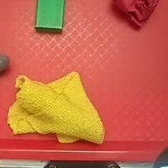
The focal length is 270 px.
[request] what is distance of the yellow cloth at (56, 107) to the camera
I need it in inches. Roughly is fine. Don't use digits.
[reply] Ten inches.
[request] How far does the camera sit from the point at (63, 155) in inches? Roughly is fine. Don't use digits.
[reply] Eleven inches.
[request] Please give distance of the green block at (51, 2) from the point at (50, 101). I need it in inches. Roughly is fine. Don't use digits.
[reply] Four inches.
[request] From where this photo was taken, how far away is the green block at (51, 2) in inches? Roughly is fine. Don't use digits.
[reply] Eleven inches.
[request] From the camera, how far is the point at (154, 31) in inches? Roughly is fine. Don't use digits.
[reply] Twelve inches.
[request] The point at (89, 99) is how far from the camera in inches? Roughly is fine. Don't use digits.
[reply] Eleven inches.
[request] Which one is more distant from the lens: the point at (50, 101) or the point at (119, 102)?
[reply] The point at (119, 102).
[request] Where along the depth axis is the point at (82, 82), counting from the camera in inches? Roughly is fine. Don't use digits.
[reply] Twelve inches.
